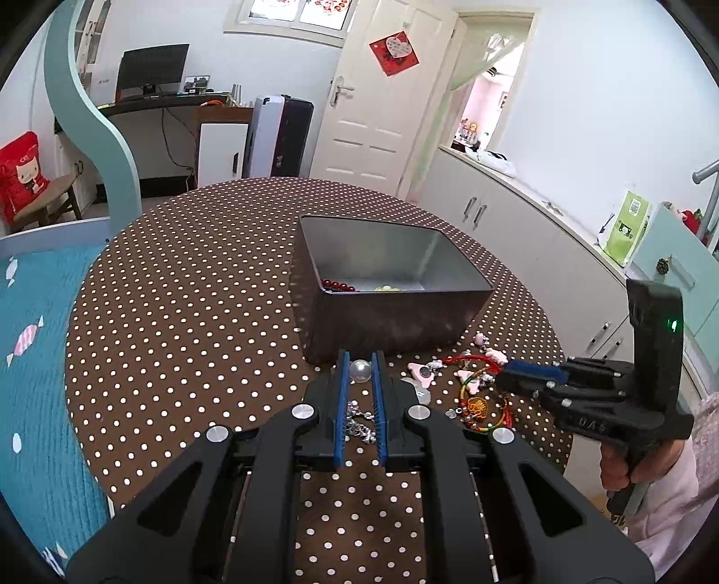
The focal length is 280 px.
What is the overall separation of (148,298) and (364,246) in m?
0.200

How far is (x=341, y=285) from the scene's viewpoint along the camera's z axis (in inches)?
9.97

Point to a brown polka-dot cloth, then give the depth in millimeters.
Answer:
[189,292], 203 millimeters

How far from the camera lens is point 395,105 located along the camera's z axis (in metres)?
1.861

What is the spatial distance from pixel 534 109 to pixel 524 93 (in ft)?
0.484

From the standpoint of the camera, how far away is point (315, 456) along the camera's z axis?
2.48 inches

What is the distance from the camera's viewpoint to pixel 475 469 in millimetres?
61

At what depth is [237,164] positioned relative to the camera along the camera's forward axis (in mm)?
1330

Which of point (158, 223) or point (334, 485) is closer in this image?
point (334, 485)

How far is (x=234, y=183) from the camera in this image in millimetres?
392

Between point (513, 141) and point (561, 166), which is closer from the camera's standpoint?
point (561, 166)

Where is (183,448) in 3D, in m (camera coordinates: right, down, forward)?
(-0.101, 0.090, 0.113)

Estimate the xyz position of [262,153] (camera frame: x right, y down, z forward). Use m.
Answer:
(-0.598, -0.835, 1.470)

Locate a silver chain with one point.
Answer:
(354, 426)

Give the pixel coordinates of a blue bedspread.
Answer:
(36, 341)

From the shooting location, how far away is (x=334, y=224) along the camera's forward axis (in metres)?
0.225

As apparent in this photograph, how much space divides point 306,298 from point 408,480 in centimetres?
13.6

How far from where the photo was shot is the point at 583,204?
1.004 metres

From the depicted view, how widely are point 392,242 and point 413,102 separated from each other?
225.0cm

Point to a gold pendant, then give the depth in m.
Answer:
(479, 406), 0.191 m

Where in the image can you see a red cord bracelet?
(492, 365)

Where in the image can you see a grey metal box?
(395, 287)

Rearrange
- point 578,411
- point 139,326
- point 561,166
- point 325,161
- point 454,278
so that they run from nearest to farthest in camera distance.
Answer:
point 578,411
point 139,326
point 454,278
point 561,166
point 325,161
